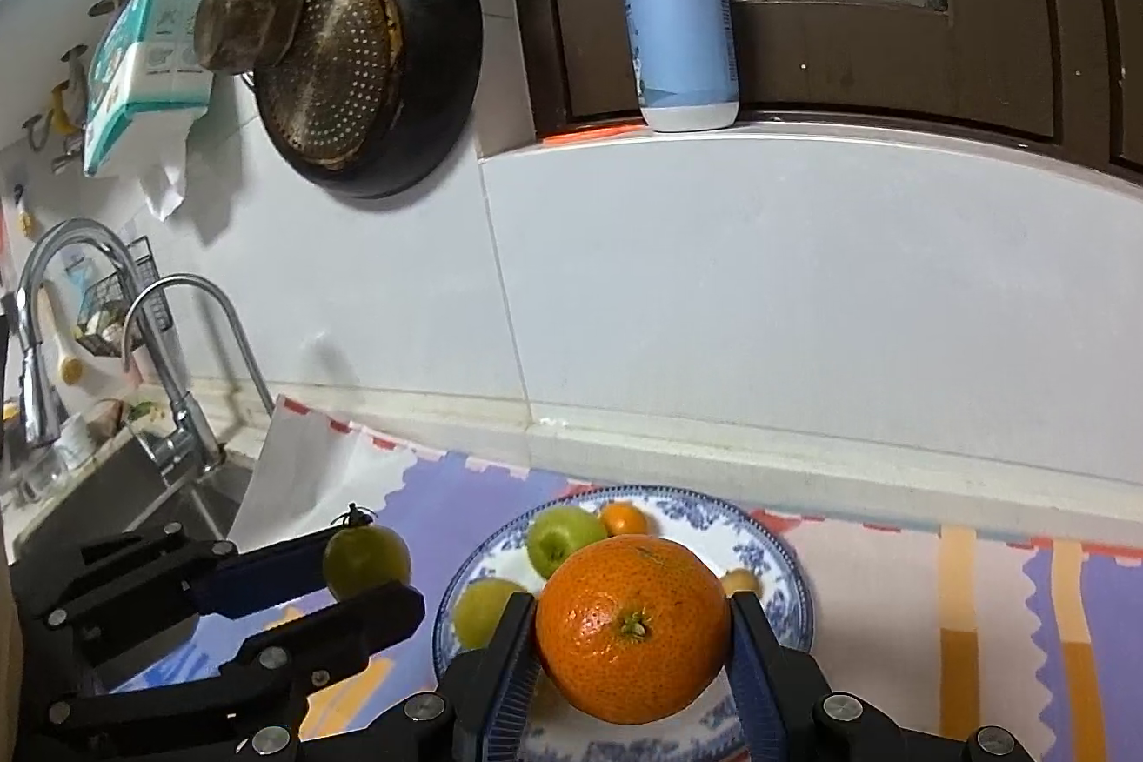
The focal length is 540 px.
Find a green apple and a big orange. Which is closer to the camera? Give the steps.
Green apple: at (559, 531), depth ≈ 31.0 cm
Big orange: at (631, 614), depth ≈ 9.7 cm
Comparison: 9.7 < 31.0
Answer: big orange
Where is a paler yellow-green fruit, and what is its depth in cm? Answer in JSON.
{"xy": [370, 555], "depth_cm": 13.7}
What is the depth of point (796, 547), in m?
0.329
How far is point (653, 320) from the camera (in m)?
0.330
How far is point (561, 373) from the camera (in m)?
0.381
